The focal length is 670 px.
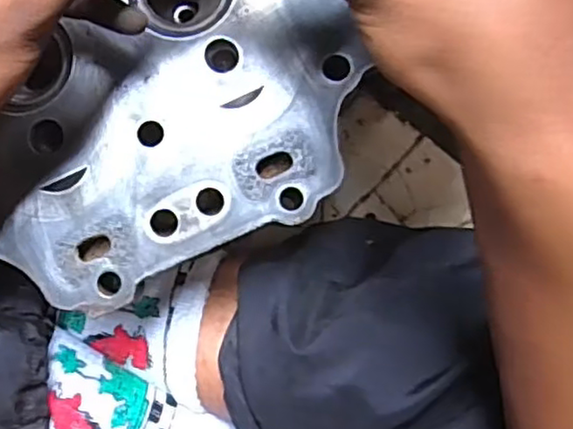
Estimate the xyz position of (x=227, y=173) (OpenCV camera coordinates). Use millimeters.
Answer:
(-27, -18, 292)

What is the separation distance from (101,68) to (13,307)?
12.8 cm

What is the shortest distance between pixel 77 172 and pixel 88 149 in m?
0.01

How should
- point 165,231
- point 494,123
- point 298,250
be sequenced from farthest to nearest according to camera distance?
point 298,250
point 165,231
point 494,123

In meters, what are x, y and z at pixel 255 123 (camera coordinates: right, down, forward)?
(-0.015, -0.041, 0.294)

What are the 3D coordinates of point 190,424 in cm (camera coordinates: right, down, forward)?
(-5.4, 11.4, 36.9)

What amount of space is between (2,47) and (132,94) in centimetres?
9.6

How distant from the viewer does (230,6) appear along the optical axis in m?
0.30

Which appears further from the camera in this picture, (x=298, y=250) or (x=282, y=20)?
(x=298, y=250)

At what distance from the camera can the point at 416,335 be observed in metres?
0.32

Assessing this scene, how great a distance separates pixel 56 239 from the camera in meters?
0.28

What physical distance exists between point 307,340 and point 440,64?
0.17 meters

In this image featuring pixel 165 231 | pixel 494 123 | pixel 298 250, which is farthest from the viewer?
pixel 298 250

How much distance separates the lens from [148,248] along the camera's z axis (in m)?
0.29

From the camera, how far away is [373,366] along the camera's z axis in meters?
0.32

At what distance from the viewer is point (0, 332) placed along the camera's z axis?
0.29 meters

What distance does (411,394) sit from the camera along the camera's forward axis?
31.1 centimetres

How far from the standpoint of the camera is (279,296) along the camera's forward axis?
1.118 ft

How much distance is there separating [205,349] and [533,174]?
0.671 feet

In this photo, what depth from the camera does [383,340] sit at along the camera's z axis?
32.0 cm

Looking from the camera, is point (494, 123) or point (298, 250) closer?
point (494, 123)

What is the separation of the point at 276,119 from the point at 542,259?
0.12 metres

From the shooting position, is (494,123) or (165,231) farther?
(165,231)
